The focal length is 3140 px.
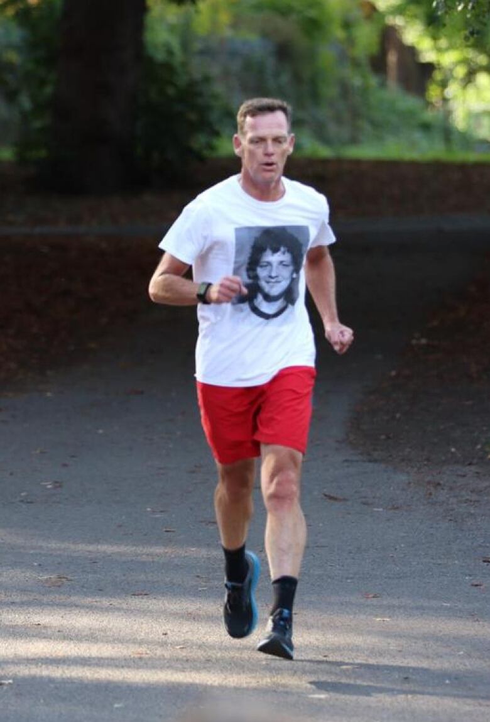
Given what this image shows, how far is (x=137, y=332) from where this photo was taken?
2895cm

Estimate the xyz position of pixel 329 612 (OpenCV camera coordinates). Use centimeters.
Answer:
(33, 99, 1240)

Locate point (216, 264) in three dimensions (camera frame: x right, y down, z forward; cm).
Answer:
(-10, -35, 1129)

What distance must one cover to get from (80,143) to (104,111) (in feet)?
2.30

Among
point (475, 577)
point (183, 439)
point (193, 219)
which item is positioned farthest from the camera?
point (183, 439)

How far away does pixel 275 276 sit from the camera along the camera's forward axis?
1125cm

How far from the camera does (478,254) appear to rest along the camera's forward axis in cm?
3687

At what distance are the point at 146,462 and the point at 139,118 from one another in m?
27.7

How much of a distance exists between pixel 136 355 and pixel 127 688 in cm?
1667

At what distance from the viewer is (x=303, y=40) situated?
261 feet

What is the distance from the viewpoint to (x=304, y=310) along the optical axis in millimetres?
11773

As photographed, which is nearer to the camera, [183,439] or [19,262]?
[183,439]

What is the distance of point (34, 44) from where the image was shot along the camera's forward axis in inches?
1967

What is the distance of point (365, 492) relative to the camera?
17375mm

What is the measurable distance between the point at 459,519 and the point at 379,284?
1766cm

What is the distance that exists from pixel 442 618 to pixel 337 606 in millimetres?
566

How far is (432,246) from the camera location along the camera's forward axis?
3834 centimetres

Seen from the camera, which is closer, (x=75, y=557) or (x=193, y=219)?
(x=193, y=219)

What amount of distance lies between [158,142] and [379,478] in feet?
94.6

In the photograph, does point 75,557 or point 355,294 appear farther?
point 355,294

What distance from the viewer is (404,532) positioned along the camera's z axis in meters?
15.4

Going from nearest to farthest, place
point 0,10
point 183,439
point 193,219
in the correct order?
point 193,219
point 183,439
point 0,10

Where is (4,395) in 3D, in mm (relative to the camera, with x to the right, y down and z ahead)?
(-1820, 262, 23766)
